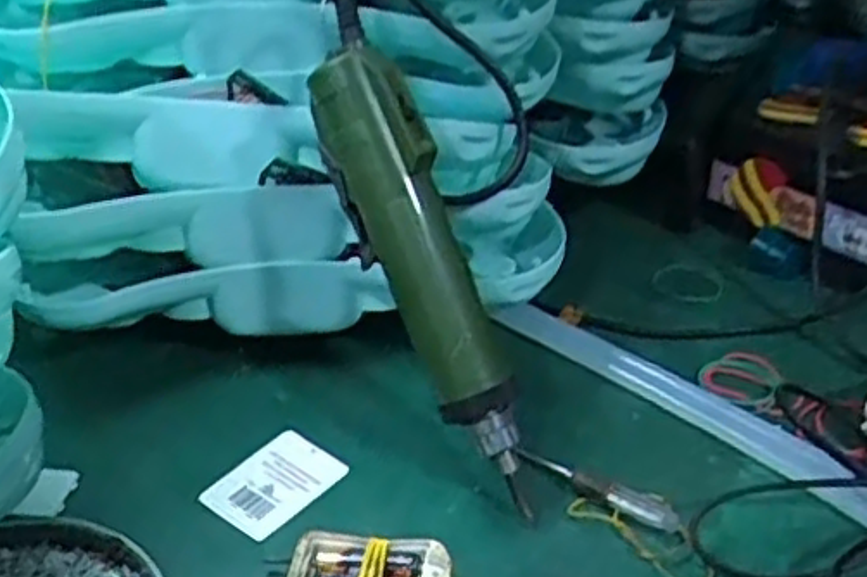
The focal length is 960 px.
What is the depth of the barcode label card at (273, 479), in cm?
52.8
